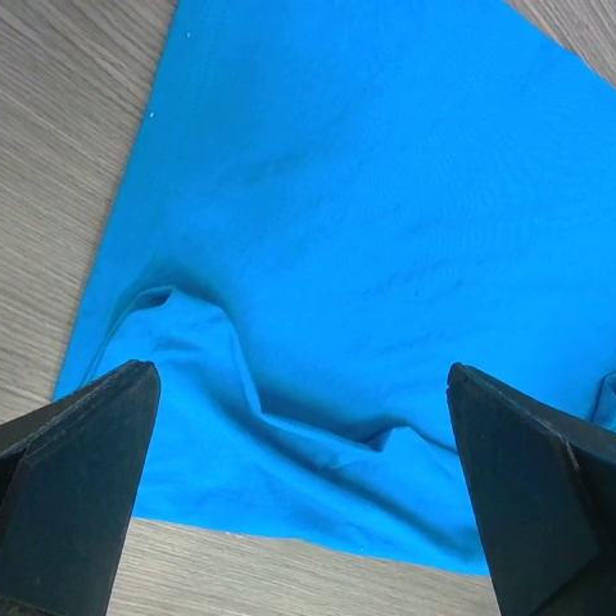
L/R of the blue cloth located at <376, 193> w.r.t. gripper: Right
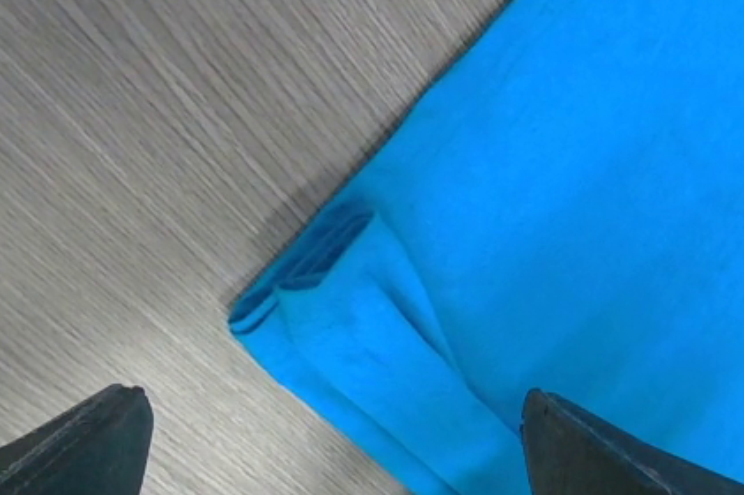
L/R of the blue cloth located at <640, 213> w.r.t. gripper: Right
